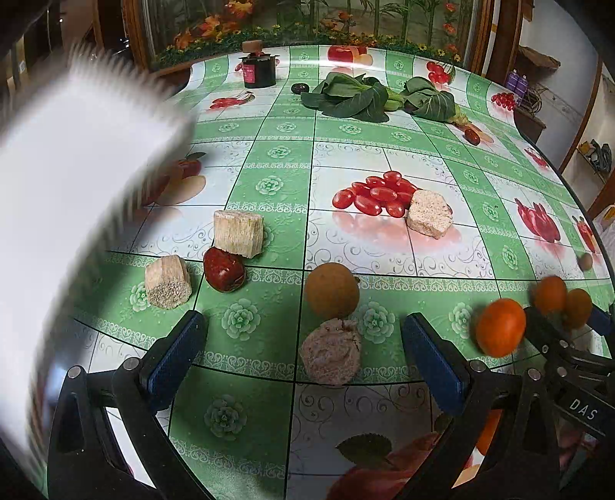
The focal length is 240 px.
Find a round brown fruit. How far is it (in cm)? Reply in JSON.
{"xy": [333, 290], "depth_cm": 10.3}
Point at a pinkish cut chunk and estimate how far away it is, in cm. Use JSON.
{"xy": [331, 352], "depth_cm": 9.2}
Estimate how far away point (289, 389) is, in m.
0.096
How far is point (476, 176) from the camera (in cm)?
19.8
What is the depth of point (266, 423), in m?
0.086
